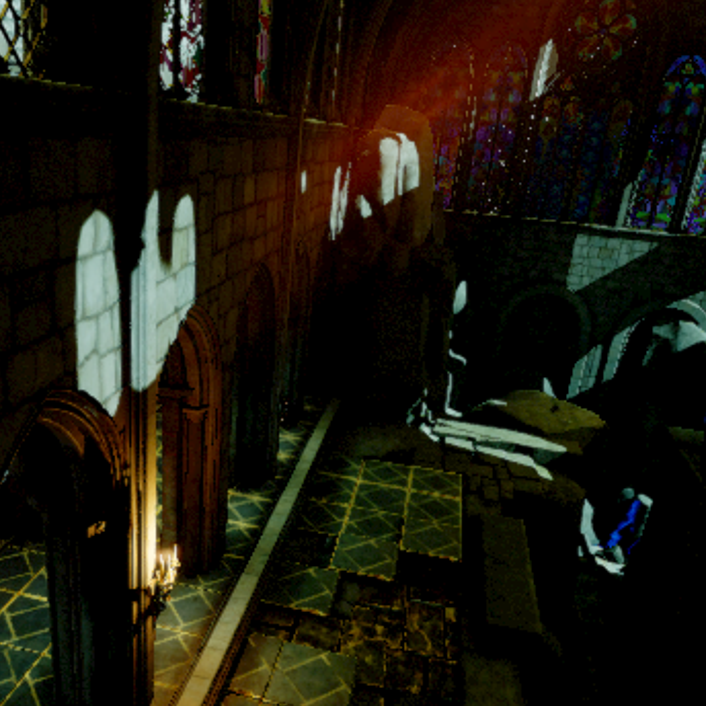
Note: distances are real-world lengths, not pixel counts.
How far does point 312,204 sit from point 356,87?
4.37 m

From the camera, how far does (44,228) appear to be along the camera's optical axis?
466 centimetres

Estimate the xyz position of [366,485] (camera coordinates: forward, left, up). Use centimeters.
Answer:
(1437, -23, -290)

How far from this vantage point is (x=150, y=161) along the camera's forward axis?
19.4 ft

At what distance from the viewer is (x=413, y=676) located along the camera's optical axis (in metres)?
9.58

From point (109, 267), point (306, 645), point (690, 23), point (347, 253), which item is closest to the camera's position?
point (109, 267)

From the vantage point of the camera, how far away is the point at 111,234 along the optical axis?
566 centimetres

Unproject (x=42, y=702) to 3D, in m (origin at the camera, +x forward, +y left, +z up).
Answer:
(7.73, 3.85, -4.31)

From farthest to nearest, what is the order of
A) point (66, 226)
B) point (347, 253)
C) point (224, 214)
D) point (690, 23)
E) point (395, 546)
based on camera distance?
point (690, 23)
point (347, 253)
point (395, 546)
point (224, 214)
point (66, 226)

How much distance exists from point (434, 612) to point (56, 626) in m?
6.07

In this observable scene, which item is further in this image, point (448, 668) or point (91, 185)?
point (448, 668)

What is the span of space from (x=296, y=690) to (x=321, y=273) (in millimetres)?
11316

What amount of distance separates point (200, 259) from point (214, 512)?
4.33 m

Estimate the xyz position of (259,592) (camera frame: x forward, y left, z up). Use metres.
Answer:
(10.10, 1.50, -3.73)

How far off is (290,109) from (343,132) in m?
5.43

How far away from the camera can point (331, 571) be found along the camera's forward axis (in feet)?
36.7

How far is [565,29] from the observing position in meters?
26.3

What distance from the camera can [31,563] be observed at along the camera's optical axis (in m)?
10.1

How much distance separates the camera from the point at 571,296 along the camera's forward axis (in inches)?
1137

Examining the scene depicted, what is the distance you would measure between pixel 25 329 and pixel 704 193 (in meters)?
57.4

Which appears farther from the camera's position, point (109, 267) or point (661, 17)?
point (661, 17)

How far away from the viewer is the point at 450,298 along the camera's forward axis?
1877 centimetres

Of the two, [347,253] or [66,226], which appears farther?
[347,253]
